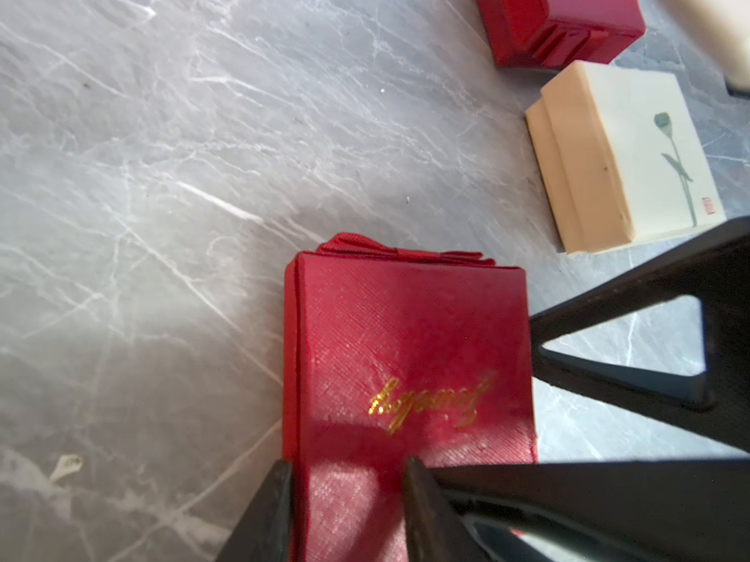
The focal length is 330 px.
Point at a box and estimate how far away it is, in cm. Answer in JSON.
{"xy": [621, 157], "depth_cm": 16.0}
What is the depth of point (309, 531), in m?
0.09
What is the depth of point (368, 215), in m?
0.15
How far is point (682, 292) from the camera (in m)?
0.10
